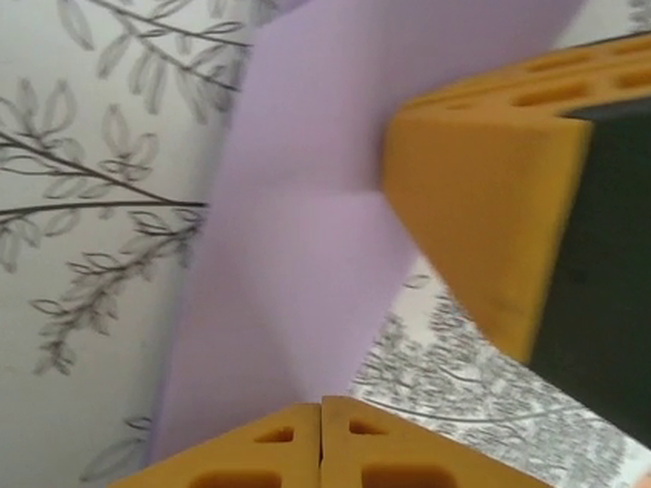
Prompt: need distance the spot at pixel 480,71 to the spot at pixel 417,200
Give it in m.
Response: 0.037 metres

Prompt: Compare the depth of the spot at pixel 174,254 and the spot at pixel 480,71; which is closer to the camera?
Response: The spot at pixel 174,254

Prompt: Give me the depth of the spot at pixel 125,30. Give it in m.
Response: 0.076 metres

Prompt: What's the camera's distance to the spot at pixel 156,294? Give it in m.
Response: 0.088 metres

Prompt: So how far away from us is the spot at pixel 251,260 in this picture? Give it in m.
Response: 0.096 metres

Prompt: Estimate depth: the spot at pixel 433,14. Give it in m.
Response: 0.107 metres

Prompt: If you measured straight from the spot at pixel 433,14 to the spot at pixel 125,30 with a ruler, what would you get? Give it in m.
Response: 0.057 metres

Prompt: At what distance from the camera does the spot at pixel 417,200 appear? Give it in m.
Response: 0.097 metres

